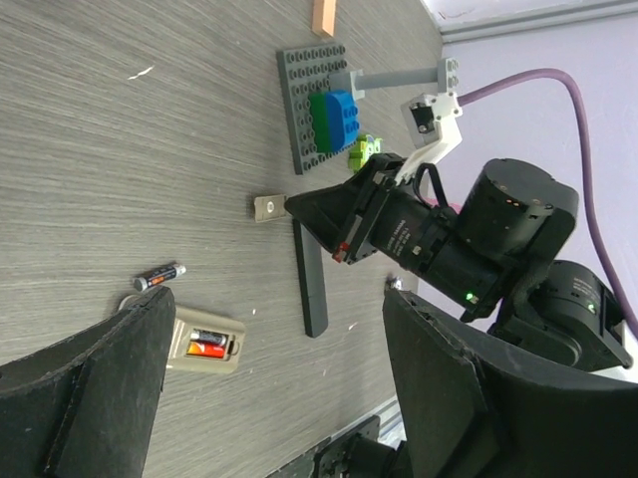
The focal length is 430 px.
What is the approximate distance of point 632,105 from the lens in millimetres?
756

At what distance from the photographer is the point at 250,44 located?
39.6 centimetres

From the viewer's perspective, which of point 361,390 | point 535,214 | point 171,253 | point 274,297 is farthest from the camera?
point 361,390

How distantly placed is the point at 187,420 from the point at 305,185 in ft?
0.892

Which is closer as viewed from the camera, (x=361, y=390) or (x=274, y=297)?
(x=274, y=297)

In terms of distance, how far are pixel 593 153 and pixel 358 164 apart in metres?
0.479

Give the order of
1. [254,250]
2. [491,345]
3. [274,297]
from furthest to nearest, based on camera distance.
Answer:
[274,297] → [254,250] → [491,345]

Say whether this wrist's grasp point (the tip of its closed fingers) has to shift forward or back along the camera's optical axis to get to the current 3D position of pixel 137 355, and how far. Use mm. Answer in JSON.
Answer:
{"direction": "back", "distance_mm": 44}

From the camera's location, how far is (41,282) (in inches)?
9.88

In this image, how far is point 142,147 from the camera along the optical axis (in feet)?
0.999

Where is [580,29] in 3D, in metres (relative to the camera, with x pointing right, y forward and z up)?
(0.471, 0.800, 0.379)

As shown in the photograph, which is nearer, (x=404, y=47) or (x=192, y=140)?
(x=192, y=140)

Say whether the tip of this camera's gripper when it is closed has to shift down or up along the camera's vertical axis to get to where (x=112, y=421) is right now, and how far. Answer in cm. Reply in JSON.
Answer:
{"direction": "down", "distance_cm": 2.0}

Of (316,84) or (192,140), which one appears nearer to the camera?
(192,140)

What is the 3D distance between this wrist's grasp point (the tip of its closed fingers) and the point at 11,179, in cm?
19.0

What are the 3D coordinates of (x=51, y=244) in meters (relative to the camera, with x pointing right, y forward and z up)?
(-0.165, 0.255, -0.003)

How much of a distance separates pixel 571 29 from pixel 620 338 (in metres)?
0.703

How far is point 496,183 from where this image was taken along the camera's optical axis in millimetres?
294

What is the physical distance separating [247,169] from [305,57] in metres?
0.145

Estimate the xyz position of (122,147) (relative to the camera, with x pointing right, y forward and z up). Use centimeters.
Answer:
(-13.7, 29.1, 6.3)

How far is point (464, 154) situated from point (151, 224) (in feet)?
2.370

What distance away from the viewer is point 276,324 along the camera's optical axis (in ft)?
1.533

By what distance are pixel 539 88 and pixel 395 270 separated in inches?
17.52

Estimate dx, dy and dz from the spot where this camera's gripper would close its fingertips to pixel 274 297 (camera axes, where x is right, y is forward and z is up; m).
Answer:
(-0.036, 0.312, -0.044)

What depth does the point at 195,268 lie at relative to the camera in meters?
0.359

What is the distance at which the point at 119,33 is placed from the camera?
282 millimetres

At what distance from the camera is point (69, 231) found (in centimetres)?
26.4
